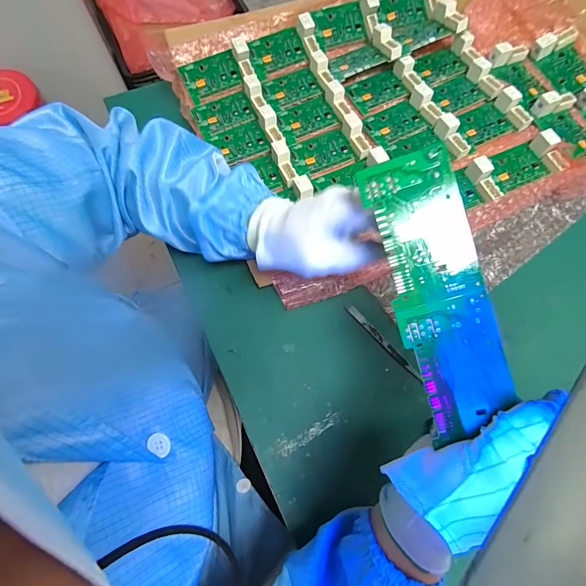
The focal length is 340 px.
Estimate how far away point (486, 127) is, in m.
0.42
